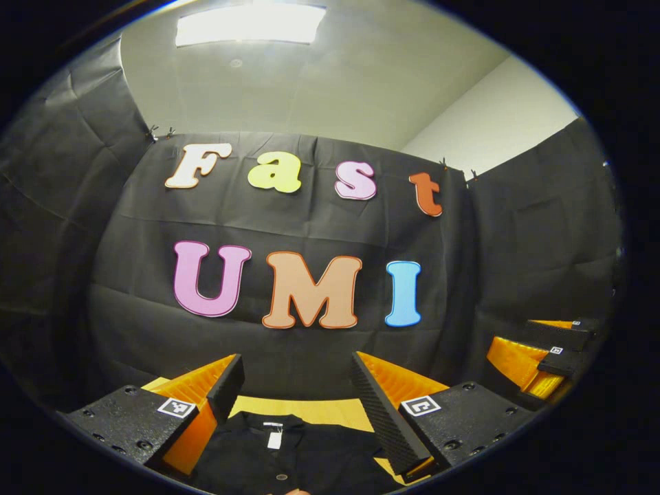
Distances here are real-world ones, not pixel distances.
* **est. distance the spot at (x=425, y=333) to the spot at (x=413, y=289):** 204 mm.
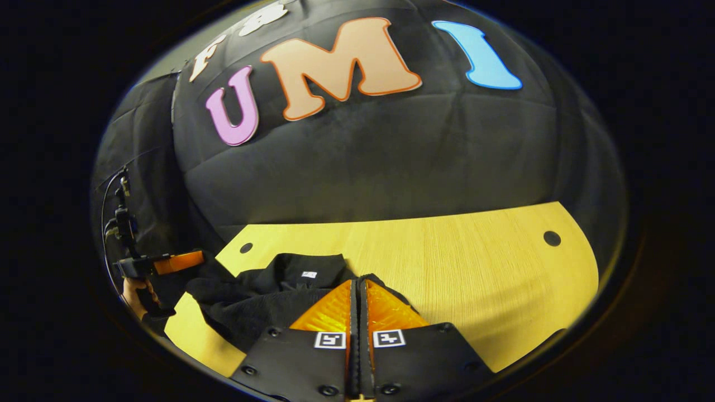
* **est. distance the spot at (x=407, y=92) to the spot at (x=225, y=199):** 782 mm.
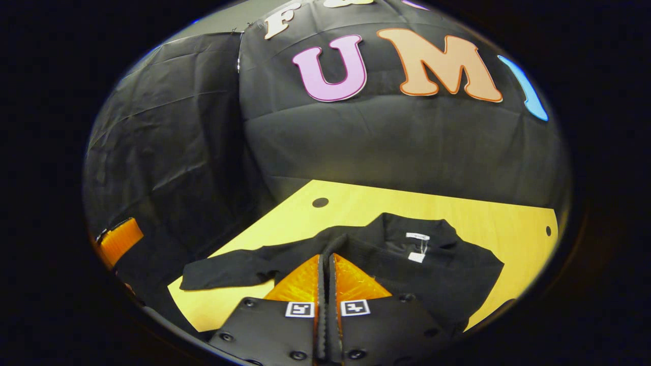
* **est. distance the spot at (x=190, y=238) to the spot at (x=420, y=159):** 1076 mm.
